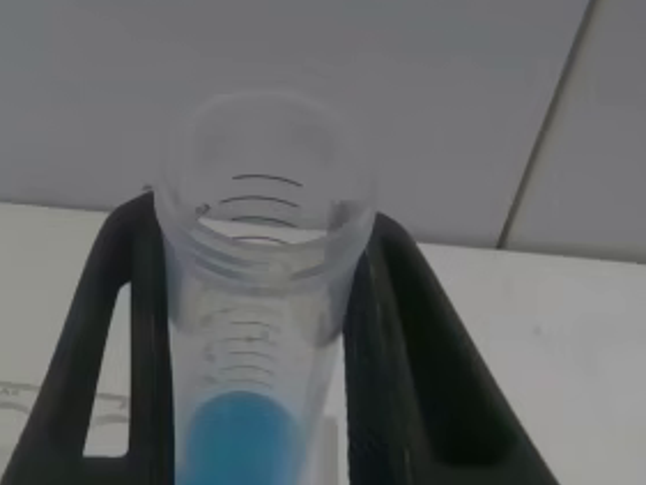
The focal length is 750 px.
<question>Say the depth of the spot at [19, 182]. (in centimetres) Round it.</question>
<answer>39 centimetres</answer>
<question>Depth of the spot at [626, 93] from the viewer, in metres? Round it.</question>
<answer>0.36 metres</answer>
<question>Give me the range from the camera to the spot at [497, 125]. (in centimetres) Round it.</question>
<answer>37 centimetres</answer>
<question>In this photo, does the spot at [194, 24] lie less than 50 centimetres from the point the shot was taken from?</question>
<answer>Yes</answer>
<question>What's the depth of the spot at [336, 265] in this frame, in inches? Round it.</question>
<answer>4 inches</answer>
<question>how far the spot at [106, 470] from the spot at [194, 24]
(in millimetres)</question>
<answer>292 millimetres</answer>
